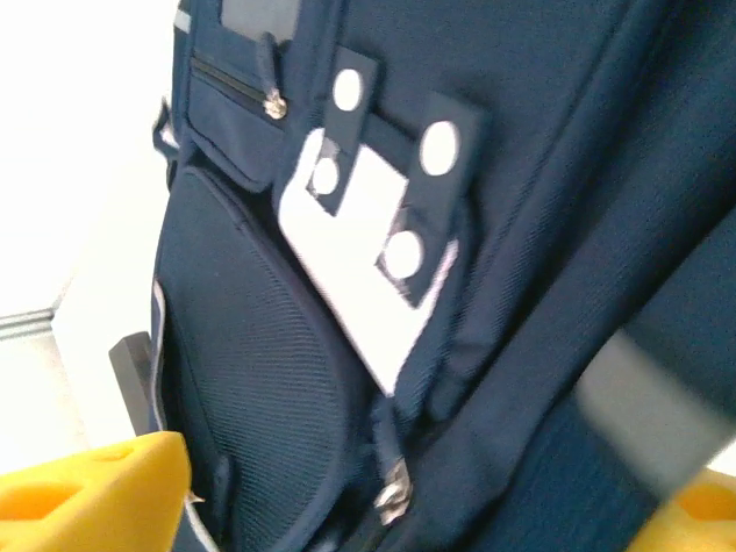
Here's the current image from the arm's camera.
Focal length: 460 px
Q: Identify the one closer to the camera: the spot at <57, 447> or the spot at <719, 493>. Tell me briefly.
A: the spot at <719, 493>
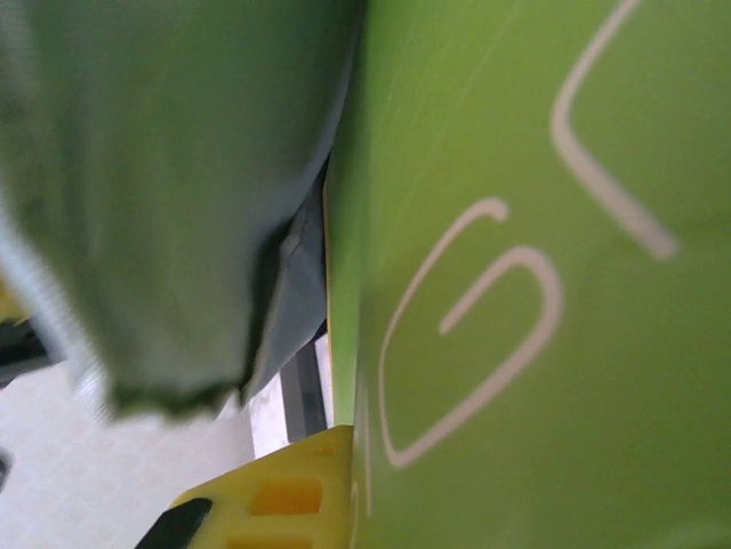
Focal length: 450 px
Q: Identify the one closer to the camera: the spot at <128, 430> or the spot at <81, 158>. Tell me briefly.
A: the spot at <81, 158>
